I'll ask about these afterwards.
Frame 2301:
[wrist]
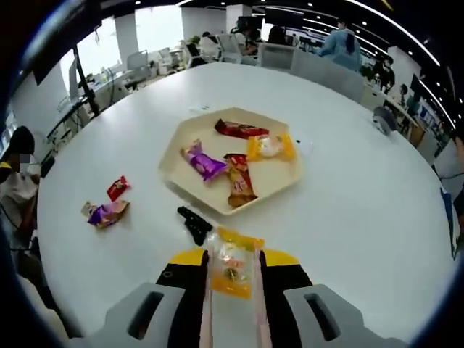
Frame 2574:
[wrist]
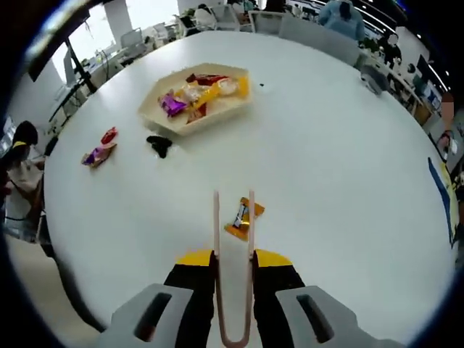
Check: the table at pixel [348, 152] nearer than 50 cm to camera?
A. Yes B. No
A
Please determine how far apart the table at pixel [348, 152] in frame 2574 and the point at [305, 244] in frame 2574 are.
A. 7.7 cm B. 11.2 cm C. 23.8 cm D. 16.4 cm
D
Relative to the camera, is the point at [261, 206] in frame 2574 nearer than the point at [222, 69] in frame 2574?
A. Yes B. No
A
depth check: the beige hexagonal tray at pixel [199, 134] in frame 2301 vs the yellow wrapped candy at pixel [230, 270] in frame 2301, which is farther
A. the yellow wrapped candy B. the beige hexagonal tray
B
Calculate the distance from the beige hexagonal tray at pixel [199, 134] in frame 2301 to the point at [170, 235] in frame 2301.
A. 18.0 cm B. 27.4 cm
A
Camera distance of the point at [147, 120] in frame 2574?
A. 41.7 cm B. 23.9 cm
B
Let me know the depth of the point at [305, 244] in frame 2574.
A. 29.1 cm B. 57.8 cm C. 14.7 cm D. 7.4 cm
C
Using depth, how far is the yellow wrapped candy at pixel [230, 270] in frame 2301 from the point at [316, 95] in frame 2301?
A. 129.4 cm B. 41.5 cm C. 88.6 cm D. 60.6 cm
D
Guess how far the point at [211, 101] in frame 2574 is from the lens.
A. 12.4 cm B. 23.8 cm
B
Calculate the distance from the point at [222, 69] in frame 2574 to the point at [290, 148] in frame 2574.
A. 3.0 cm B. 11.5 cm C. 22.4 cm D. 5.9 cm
C
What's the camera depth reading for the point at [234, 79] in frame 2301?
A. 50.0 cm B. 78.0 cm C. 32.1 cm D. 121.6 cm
A
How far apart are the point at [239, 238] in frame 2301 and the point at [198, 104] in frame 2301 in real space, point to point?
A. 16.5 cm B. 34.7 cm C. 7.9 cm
B
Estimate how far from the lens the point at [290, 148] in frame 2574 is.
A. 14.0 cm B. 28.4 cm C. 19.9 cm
C
